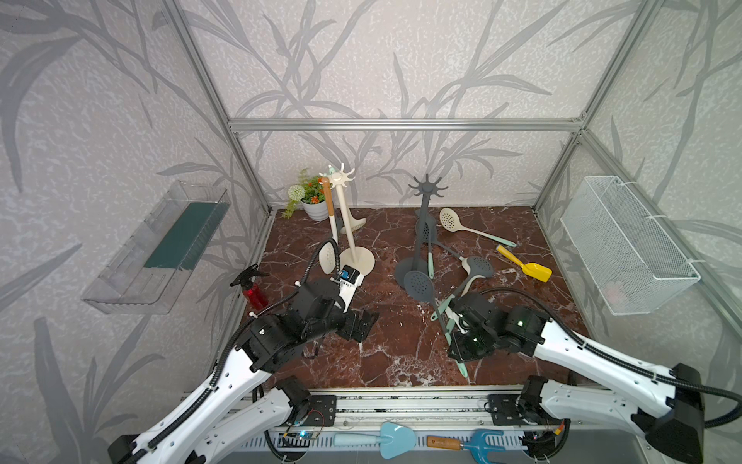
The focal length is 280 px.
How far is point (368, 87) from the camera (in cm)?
88.6
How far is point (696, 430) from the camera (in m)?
0.374
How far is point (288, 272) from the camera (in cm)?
103.3
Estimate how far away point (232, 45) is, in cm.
79.5
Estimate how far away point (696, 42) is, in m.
0.633
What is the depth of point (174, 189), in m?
0.771
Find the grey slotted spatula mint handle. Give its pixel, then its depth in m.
(428, 223), 1.114 m
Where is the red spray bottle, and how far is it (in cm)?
(253, 295), 88.3 cm
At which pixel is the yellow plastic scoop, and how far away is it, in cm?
(535, 271), 101.3 cm
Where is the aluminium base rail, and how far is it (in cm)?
(417, 409), 76.4 cm
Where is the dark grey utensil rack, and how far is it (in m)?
(427, 187), 0.720 m
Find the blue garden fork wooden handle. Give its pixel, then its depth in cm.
(480, 437), 69.8 cm
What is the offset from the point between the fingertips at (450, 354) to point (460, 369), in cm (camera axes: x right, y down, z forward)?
1.7, 1.8, -4.1
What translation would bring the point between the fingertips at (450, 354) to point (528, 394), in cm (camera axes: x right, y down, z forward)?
16.8, 6.2, -7.4
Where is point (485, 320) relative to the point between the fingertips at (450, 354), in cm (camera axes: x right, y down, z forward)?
3.7, -14.0, -16.5
